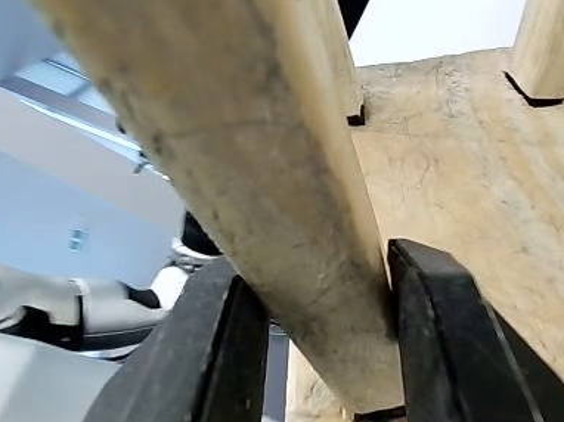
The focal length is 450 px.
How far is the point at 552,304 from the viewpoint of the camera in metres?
0.123

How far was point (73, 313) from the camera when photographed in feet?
1.256

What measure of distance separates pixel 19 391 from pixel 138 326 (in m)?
0.130

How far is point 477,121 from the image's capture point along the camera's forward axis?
0.649 ft

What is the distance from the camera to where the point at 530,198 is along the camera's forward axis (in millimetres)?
157

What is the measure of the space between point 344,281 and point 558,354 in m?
0.078

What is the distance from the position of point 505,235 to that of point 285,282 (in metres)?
0.104

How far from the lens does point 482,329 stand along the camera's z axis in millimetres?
62

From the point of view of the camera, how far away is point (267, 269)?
71 mm

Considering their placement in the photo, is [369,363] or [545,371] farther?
[369,363]

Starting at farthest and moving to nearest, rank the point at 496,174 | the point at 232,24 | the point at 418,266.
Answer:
the point at 496,174 > the point at 418,266 > the point at 232,24

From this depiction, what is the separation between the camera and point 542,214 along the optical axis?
149mm

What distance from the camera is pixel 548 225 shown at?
145 millimetres

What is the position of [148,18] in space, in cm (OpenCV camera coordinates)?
(-1.3, -1.9, 4.8)

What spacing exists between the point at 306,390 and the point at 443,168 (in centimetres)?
10.6

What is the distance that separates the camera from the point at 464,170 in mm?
175

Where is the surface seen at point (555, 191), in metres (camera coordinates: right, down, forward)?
(0.102, -0.008, 0.158)

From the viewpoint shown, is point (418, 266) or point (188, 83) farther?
point (418, 266)

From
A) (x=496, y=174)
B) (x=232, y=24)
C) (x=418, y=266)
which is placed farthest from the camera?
(x=496, y=174)

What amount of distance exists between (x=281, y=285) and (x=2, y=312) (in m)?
0.339

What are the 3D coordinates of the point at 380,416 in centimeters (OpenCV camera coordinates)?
(2.5, 5.2, 10.9)
